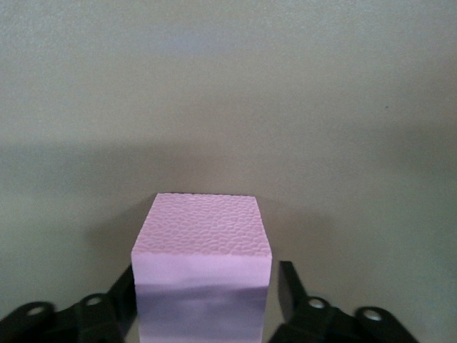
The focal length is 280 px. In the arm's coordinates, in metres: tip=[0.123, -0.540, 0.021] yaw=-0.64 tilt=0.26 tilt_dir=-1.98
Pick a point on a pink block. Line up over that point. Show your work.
Pink block: pixel (202, 253)
Going straight down, the gripper lands at: (213, 279)
Offset right in the image ≈ -0.002 m
Offset up in the image ≈ 0.043 m
Image right, in the arm's axes = (cos(yaw), sin(yaw)) = (cos(-0.64), sin(-0.64)) = (0.802, -0.597)
Image up, in the arm's axes = (-sin(yaw), cos(yaw)) = (0.597, 0.802)
Move = offset right × image right + offset up × image up = -0.002 × (0.802, -0.597) + 0.043 × (0.597, 0.802) = (0.024, 0.036) m
New position = tip + move = (0.123, -0.540) + (0.024, 0.036) = (0.147, -0.504) m
Distance to move = √(0.024² + 0.036²) = 0.043 m
Lined up before moving (within 0.02 m)? 0.043 ≥ 0.02, so no
